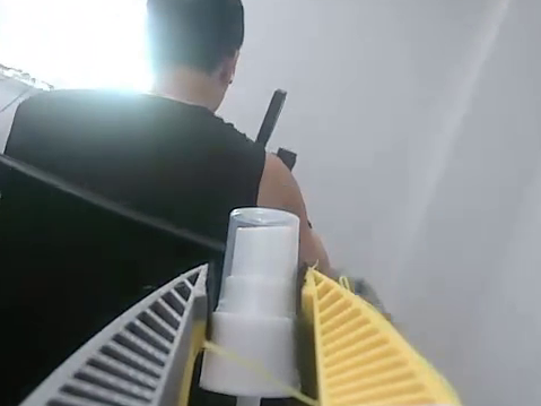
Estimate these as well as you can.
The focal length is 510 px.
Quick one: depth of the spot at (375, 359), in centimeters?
9.5 centimeters from the camera.
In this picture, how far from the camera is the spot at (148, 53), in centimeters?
Somewhere near 77.0 centimeters.
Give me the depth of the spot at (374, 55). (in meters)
Roughly 1.833 meters from the viewpoint.
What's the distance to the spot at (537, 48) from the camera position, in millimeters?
The camera is 1568 millimeters from the spot at (537, 48).
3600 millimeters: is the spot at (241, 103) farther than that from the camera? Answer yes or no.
no
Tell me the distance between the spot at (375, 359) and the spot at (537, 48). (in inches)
Just about 68.9 inches.
